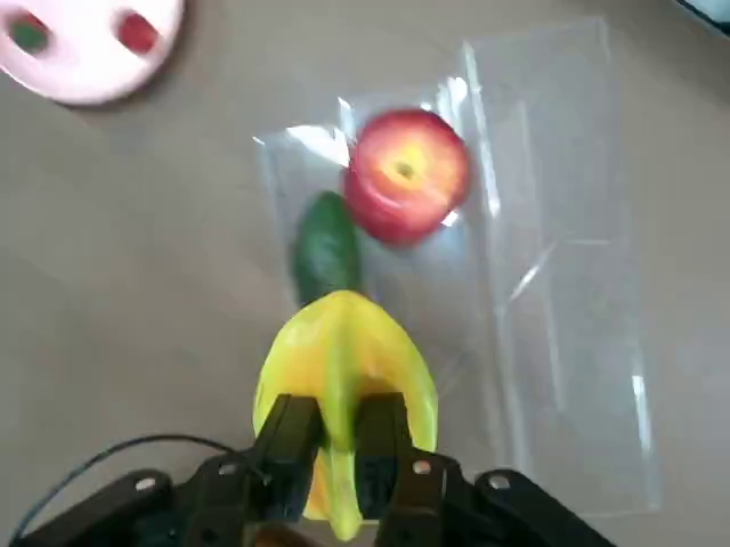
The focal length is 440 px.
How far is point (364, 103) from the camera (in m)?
0.393
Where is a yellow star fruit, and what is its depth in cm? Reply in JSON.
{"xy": [343, 365], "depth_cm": 14.9}
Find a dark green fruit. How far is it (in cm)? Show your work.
Location: (327, 244)
Edge pixels: (291, 254), (357, 237)
Span in pixels = √((357 − 291)² + (254 − 237)²) = 68 px
Real span ≈ 5.2 cm
Depth = focal length × real span / span in pixels = 440 × 5.2 / 68 = 33.6 cm
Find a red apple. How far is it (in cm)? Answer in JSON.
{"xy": [407, 173], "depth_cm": 24.2}
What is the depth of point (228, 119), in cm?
40.6
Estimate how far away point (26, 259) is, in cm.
44.1
